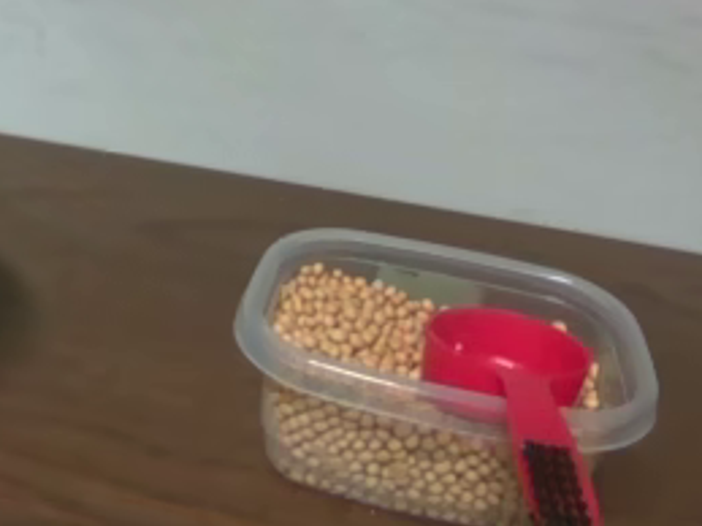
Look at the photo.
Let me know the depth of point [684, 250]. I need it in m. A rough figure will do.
0.62
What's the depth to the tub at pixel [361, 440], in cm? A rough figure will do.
33
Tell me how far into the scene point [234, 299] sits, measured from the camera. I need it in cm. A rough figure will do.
47
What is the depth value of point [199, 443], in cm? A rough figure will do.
37
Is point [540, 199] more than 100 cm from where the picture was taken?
no
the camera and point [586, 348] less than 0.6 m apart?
yes
